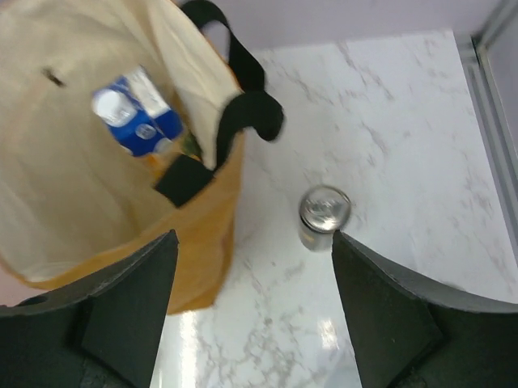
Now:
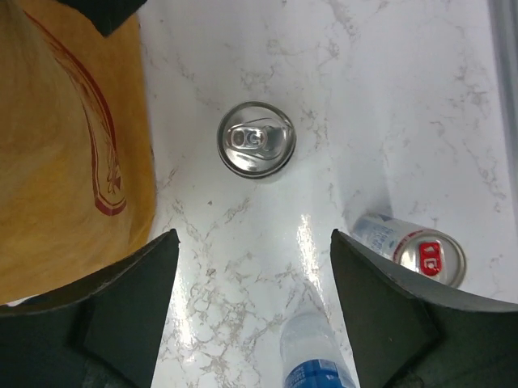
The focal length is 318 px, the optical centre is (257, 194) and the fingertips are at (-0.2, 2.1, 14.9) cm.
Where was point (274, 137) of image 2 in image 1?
[338, 209]
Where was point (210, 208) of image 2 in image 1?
[273, 268]
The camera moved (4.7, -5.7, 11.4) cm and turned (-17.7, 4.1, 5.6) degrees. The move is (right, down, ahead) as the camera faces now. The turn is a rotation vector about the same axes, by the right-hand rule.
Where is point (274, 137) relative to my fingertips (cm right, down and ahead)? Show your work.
Same point in image 1: (338, 209)
Lens distortion: small
Corrected for the turn = (338, 209) rotated by (17.7, -4.1, -5.6) degrees = (313, 102)
Shift in x = 313 - 274 = 39 px
Pixels from centre = 313 - 257 = 56 px
Depth = (focal length * move right - pixels from centre * move ahead) / shift = (318 * 4.7 - 56 * 11.4) / 39 = (1494.6 - 638.4) / 39 = 856.2 / 39 = 22.0 cm
Right of the camera = (x - centre x) * depth / focal length = (274 - 257) * 22.0 / 318 = 1.2 cm
Down from the camera = (y - centre y) * depth / focal length = (137 - 194) * 22.0 / 318 = -3.9 cm
From the fingertips = (right, down, depth) - fingertips = (1.2, -3.9, 22.0) - (-0.2, 2.1, 14.9) = (1.4, -6.0, 7.1) cm
Is that point where the fingertips would close? no
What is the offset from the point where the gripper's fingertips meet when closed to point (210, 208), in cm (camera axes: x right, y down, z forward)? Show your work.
Same point in image 1: (273, 268)
Lens distortion: small
Corrected for the turn = (273, 268) rotated by (17.7, -4.1, -5.6) degrees = (252, 168)
Shift in x = 252 - 210 = 42 px
Pixels from centre = 252 - 257 = -5 px
Depth = (focal length * move right - pixels from centre * move ahead) / shift = (318 * 4.7 - (-5) * 11.4) / 42 = (1494.6 - (-57)) / 42 = 1551.6 / 42 = 36.9 cm
Right of the camera = (x - centre x) * depth / focal length = (210 - 257) * 36.9 / 318 = -5.5 cm
Down from the camera = (y - centre y) * depth / focal length = (208 - 194) * 36.9 / 318 = 1.6 cm
From the fingertips = (right, down, depth) - fingertips = (-5.5, 1.6, 36.9) - (-0.2, 2.1, 14.9) = (-5.3, -0.5, 22.0) cm
Is that point where the fingertips would close? no
